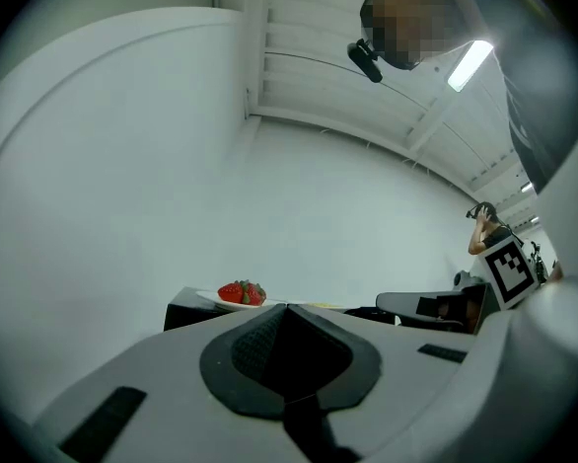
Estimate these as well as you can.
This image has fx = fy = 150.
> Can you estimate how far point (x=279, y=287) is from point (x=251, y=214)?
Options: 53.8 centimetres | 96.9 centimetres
53.8 centimetres
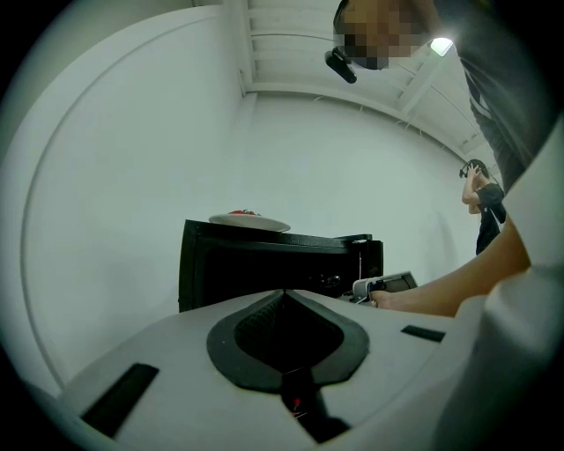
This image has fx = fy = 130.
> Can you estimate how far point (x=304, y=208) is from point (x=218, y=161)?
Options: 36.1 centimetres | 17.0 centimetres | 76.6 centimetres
76.6 centimetres
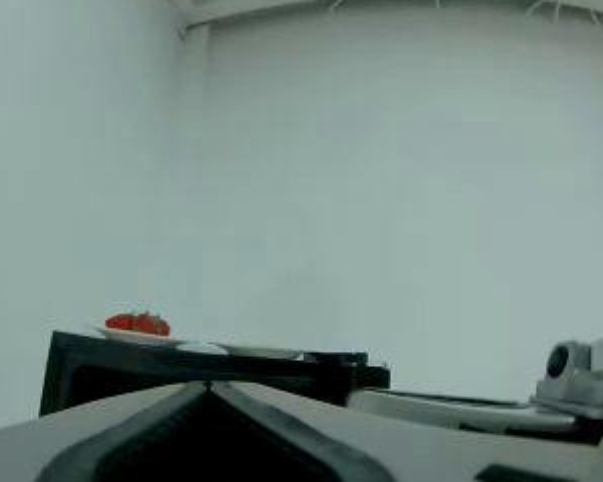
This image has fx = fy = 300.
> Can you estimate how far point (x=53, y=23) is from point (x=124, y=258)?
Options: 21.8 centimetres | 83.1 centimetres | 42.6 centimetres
83.1 centimetres
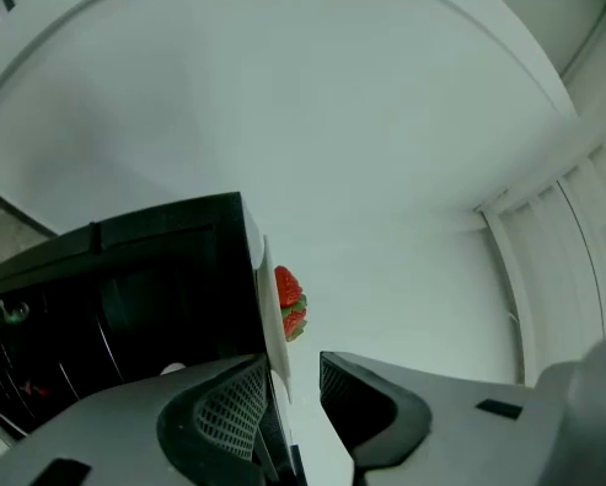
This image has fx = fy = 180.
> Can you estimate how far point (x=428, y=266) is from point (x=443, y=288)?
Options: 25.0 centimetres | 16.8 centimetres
16.8 centimetres
